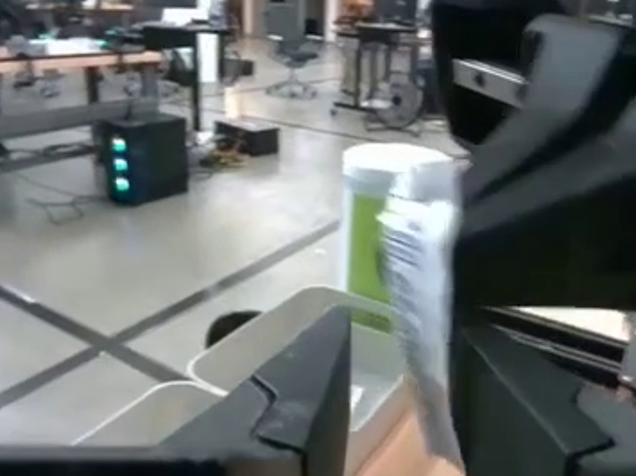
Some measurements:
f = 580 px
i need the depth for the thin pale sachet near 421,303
about 0.11 m
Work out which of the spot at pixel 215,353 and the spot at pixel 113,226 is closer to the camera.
the spot at pixel 215,353
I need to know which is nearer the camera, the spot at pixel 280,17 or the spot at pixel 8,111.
the spot at pixel 8,111
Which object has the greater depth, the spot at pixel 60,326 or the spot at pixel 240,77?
the spot at pixel 240,77
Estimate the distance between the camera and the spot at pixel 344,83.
about 5.79 m
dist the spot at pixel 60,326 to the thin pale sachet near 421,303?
about 2.42 m
